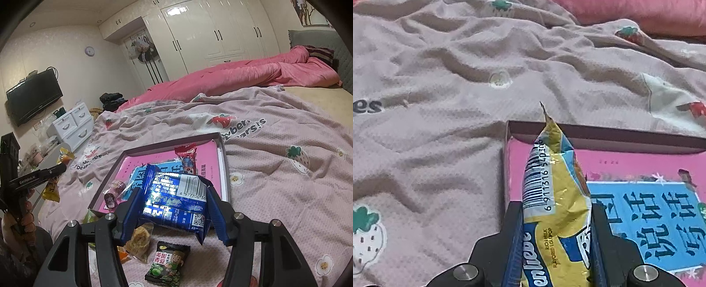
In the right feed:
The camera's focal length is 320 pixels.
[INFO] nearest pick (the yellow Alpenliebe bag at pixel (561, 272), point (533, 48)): yellow Alpenliebe bag at pixel (561, 272)
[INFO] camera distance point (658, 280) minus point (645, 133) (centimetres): -30.3
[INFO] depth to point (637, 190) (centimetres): 33.8
